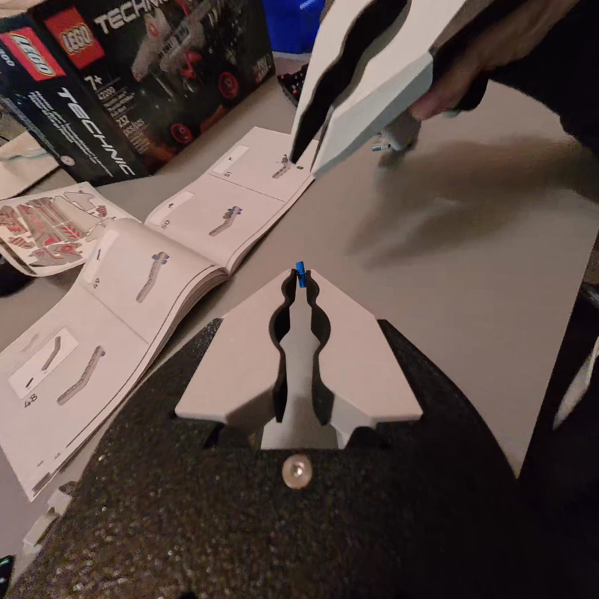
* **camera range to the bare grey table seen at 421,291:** 19cm.
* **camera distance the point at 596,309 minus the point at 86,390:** 6cm.
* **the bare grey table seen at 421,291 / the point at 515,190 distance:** 13cm.
